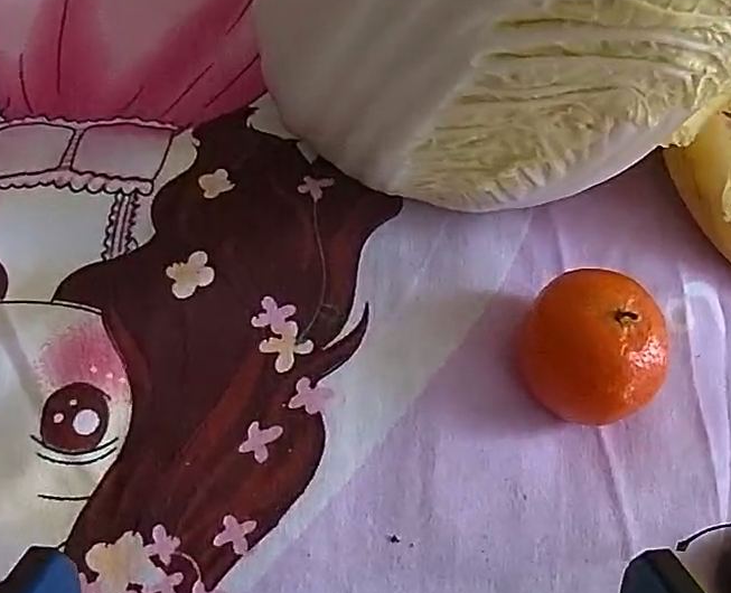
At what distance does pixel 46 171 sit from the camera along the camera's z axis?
0.191m

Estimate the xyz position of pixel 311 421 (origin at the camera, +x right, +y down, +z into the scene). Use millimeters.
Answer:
(-14, 32, 175)

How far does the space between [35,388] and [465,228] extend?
0.432 feet

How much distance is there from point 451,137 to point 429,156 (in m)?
0.011

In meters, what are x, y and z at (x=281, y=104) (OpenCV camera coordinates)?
(-0.021, -0.050, 0.173)

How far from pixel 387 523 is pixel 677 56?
0.416 ft

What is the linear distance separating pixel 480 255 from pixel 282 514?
9.4cm

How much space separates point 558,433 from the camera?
0.181 meters

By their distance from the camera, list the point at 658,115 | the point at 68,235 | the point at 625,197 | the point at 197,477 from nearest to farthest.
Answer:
1. the point at 658,115
2. the point at 197,477
3. the point at 68,235
4. the point at 625,197

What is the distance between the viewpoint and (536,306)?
0.176 m

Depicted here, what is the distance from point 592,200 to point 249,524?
0.478 ft

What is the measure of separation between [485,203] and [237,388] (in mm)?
83

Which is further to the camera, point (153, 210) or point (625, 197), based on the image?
point (625, 197)

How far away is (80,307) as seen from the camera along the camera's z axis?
178mm

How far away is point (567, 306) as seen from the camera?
0.553ft

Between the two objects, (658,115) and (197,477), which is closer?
(658,115)

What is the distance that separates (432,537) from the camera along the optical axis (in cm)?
16.6

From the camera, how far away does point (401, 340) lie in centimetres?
18.7

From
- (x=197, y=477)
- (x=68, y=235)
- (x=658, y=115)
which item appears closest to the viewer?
(x=658, y=115)

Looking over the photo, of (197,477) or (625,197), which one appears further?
(625,197)

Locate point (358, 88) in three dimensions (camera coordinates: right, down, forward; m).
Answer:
(-0.001, -0.046, 0.148)

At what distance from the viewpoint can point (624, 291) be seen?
17.0 cm

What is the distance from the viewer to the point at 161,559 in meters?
0.156
